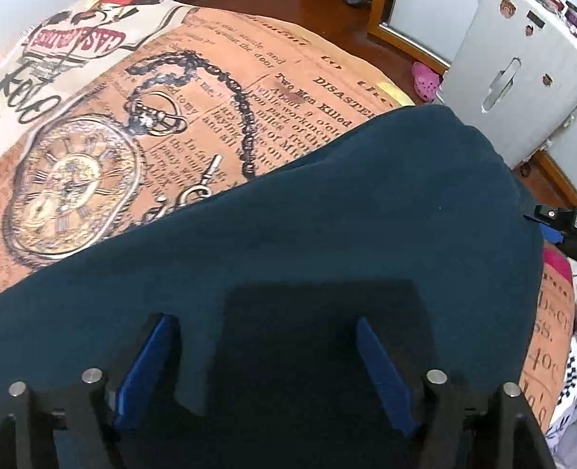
From the camera, how far is the spot at pixel <88, 192>? No need to be exact. Reply in plain English.
Answer:
From the lens, the spot at pixel <88, 192> is about 16 cm away.
Find the real distance, not the image one, between the spot at pixel <97, 322> and the spot at pixel <230, 287>. No need to be exact. Reply in plain English.
Answer:
The actual distance between the spot at pixel <97, 322> and the spot at pixel <230, 287> is close to 7 cm.
Tell me which of the spot at pixel <92, 183> and the spot at pixel <230, 287> sits nearer to the lens. Reply in plain English.
Answer:
From the camera's viewpoint, the closer of the spot at pixel <92, 183> and the spot at pixel <230, 287> is the spot at pixel <230, 287>.
Need to know the nearer one: the spot at pixel <189, 127> or the spot at pixel <97, 322>. Reply in plain English.
Answer:
In the comparison between the spot at pixel <189, 127> and the spot at pixel <97, 322>, the closer to the camera is the spot at pixel <97, 322>.
